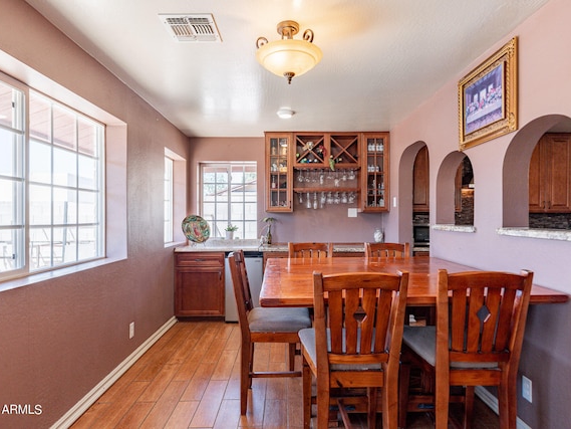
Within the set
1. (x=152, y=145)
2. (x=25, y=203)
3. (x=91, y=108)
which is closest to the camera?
(x=25, y=203)

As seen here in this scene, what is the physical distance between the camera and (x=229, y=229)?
4.51 metres

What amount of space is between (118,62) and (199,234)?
7.51 feet

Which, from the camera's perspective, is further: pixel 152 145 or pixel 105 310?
pixel 152 145

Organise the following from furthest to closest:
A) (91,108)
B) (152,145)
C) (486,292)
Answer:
1. (152,145)
2. (91,108)
3. (486,292)

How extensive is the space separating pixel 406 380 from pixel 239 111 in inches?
111

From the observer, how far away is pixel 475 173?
235 centimetres

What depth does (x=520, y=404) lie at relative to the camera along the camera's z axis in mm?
1863

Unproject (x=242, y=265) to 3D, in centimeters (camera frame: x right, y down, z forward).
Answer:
(-32, 38, 244)

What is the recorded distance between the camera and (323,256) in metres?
3.06

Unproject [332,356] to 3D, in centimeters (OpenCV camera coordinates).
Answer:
(21, 64, 148)

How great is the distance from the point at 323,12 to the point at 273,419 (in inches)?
93.8

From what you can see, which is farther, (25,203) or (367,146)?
(367,146)

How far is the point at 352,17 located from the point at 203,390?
8.57ft

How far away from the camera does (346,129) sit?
4.19 meters

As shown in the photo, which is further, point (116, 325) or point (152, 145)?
point (152, 145)

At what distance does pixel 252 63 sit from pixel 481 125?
164cm

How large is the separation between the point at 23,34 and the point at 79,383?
2.03 meters

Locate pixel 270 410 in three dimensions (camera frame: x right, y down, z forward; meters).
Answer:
(-0.10, 1.27, 2.13)

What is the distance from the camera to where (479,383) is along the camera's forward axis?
148cm

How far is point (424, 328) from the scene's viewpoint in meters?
1.91

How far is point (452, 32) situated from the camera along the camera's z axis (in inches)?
76.5

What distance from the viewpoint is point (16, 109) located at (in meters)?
1.82
